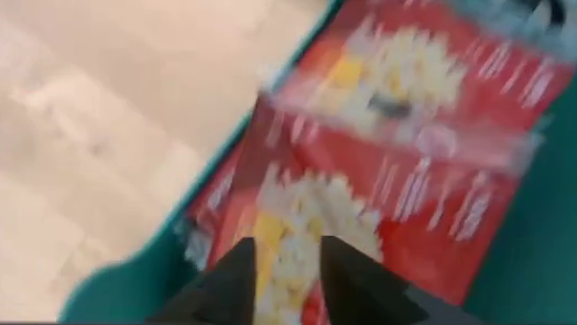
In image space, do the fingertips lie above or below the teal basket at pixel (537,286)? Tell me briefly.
The fingertips appear above the teal basket at pixel (537,286) in the picture.
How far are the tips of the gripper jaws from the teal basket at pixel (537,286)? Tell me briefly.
Distance is 17.3 centimeters.
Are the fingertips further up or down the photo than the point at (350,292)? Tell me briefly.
The fingertips are further up in the photo.
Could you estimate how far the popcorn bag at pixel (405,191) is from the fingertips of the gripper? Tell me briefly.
Around 5.4 centimeters to the popcorn bag at pixel (405,191).
